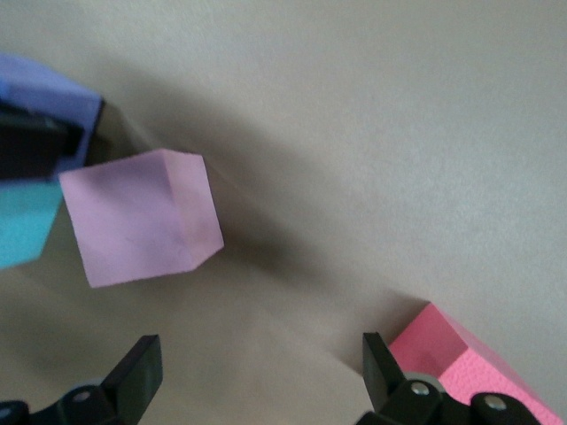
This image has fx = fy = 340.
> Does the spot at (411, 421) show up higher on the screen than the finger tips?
No.
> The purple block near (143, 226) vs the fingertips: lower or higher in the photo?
Higher.
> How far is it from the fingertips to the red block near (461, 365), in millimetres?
97 millimetres.
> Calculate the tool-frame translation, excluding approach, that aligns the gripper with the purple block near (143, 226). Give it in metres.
0.058 metres left, then 0.053 metres up.
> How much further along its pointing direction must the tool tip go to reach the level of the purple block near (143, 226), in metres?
0.007 metres.
